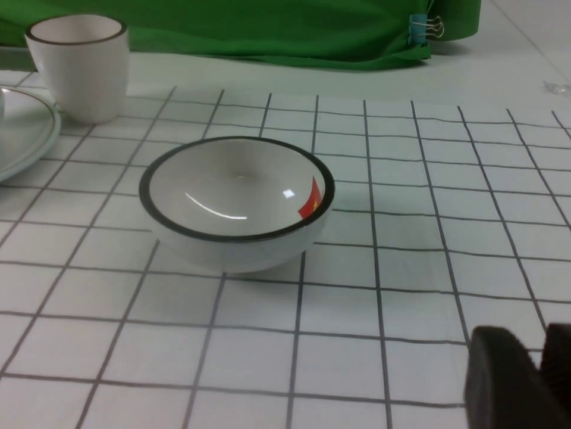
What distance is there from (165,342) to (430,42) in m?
0.569

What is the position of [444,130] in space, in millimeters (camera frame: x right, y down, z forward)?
(150, -79, 501)

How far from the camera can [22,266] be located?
1.125 ft

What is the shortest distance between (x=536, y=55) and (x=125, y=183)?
54.7 centimetres

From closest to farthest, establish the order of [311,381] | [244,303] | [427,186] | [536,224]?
[311,381] < [244,303] < [536,224] < [427,186]

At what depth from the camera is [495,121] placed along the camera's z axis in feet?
1.709

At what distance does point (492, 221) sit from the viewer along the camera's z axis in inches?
15.26

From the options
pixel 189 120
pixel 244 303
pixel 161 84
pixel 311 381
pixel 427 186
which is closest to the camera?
pixel 311 381

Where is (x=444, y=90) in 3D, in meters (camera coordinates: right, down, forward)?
(0.172, -0.135, 0.578)

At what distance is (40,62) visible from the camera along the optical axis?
0.452 metres

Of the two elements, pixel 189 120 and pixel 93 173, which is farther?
pixel 189 120

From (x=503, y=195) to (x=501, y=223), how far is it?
39 millimetres

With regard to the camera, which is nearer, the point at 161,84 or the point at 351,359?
the point at 351,359

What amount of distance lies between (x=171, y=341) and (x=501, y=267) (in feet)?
0.696

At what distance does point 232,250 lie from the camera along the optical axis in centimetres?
28.6

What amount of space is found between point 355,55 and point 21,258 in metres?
0.421

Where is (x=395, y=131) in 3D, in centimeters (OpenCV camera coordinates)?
(10.2, -7.8, 49.8)

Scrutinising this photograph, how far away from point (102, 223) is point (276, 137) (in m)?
0.174

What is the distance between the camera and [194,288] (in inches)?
12.93

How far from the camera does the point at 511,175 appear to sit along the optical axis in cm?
43.9

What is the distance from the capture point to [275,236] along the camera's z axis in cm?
28.7

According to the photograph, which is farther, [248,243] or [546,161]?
[546,161]

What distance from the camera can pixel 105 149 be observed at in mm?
458
